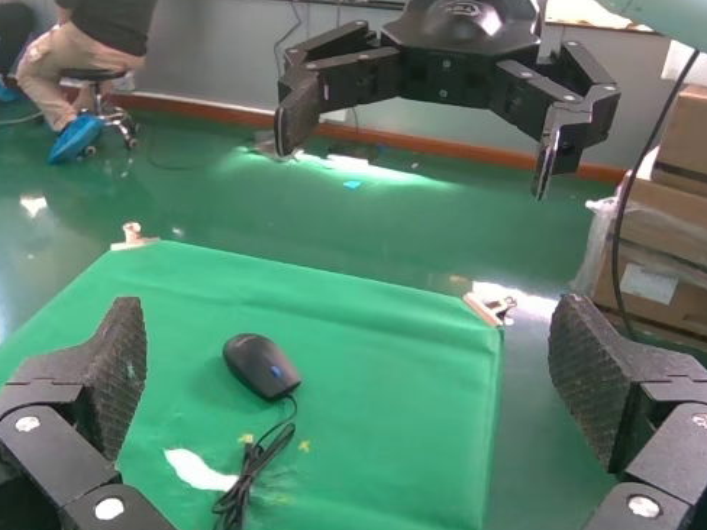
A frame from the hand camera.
### Where in the image can you see the mouse?
[261, 365]

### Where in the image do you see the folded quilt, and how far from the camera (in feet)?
Not in the image

### i need the depth for the spot at [461, 10]
I need it in feet. Number only.
1.2

### From the camera, how far is the spot at [131, 107]? I need it in feet. Number only.
10.3

